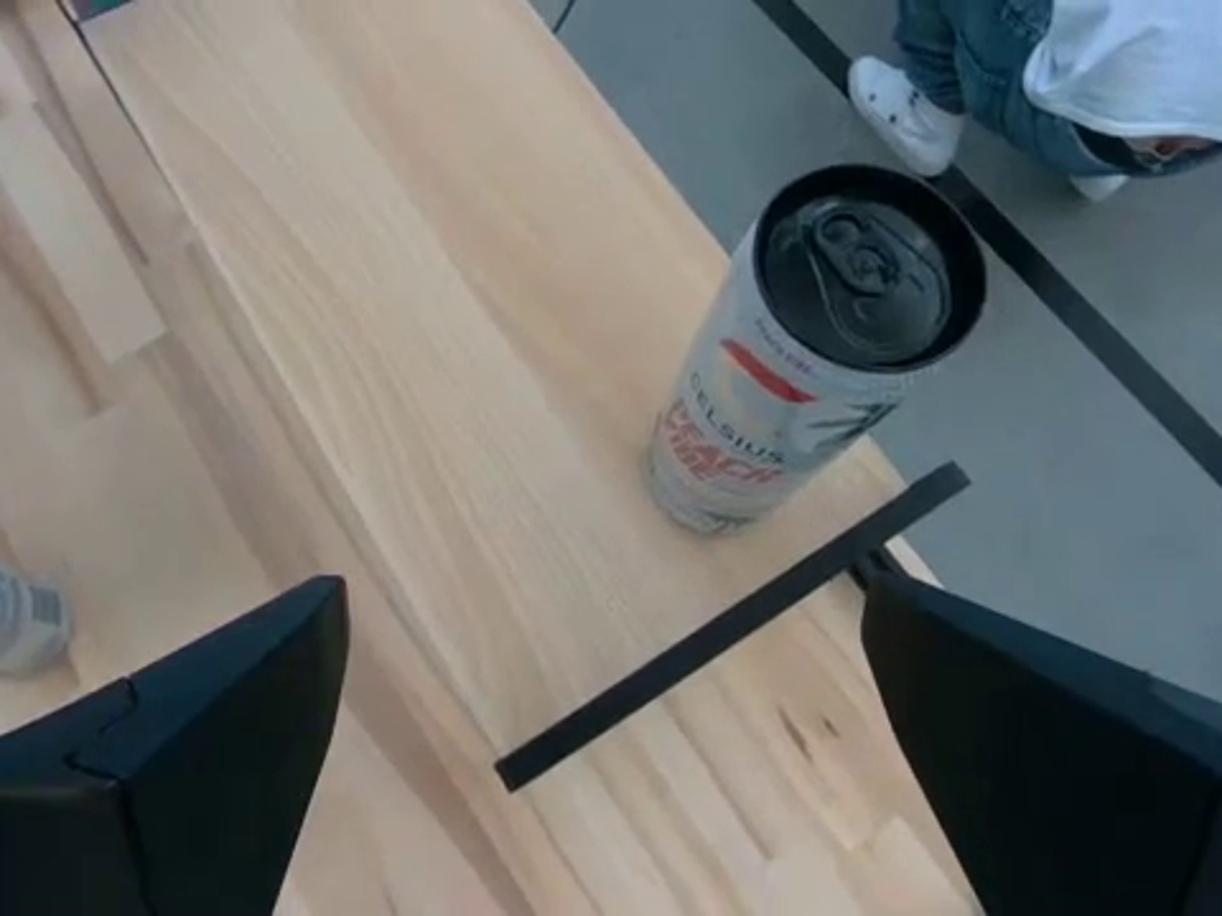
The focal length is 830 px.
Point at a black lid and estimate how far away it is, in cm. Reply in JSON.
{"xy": [869, 263], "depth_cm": 19.1}
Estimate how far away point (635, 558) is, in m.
0.324
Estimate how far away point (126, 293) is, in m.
0.514
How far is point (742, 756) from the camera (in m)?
0.444
